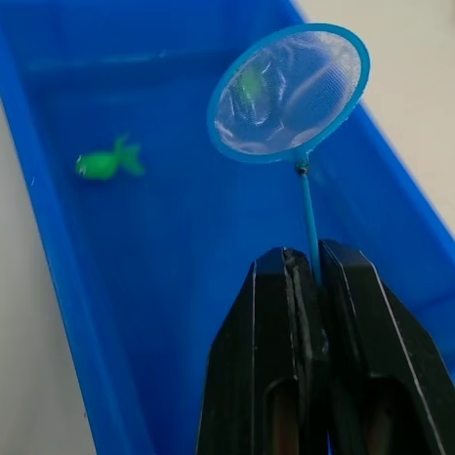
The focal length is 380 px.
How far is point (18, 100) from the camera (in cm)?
17.1
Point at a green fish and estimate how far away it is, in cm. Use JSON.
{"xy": [98, 165], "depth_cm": 22.1}
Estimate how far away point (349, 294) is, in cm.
6.6
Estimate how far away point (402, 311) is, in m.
0.067
